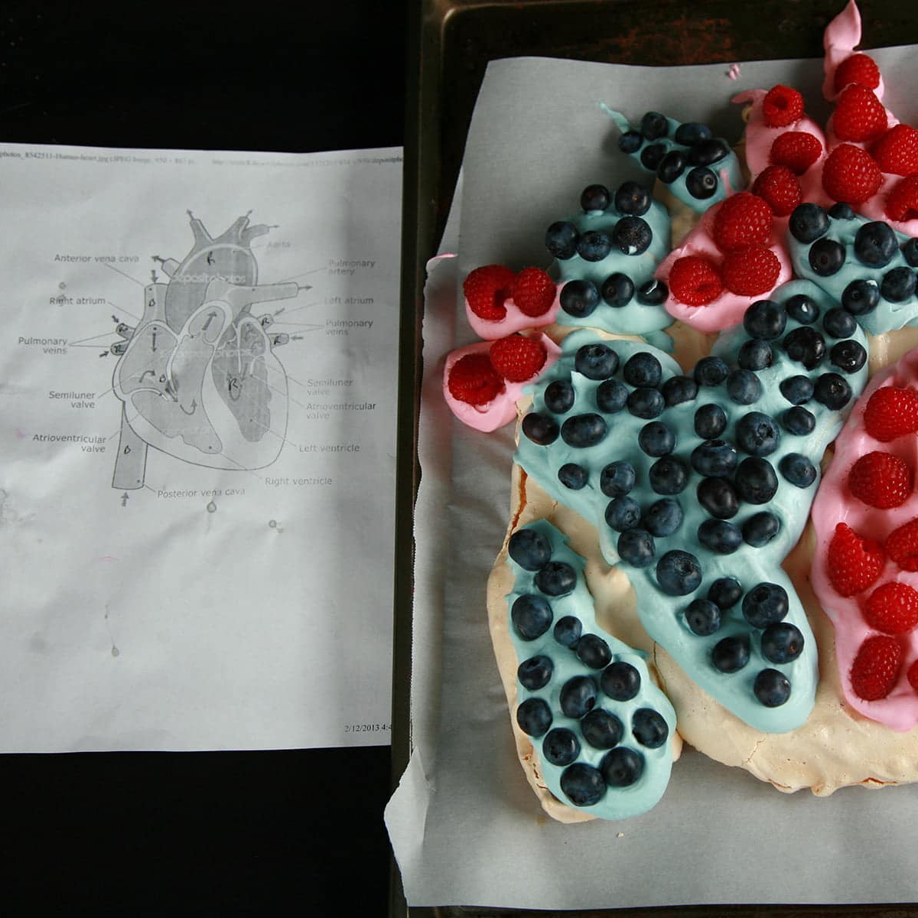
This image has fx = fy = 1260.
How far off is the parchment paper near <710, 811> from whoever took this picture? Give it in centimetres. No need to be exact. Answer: 58 centimetres
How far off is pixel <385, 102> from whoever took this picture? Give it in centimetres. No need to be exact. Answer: 71 centimetres
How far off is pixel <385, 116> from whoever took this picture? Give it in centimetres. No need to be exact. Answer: 71 centimetres
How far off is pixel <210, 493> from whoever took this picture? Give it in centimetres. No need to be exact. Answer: 67 centimetres
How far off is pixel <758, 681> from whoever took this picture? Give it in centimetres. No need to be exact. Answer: 53 centimetres
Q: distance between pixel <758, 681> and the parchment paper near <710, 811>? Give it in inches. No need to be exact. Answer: 3 inches
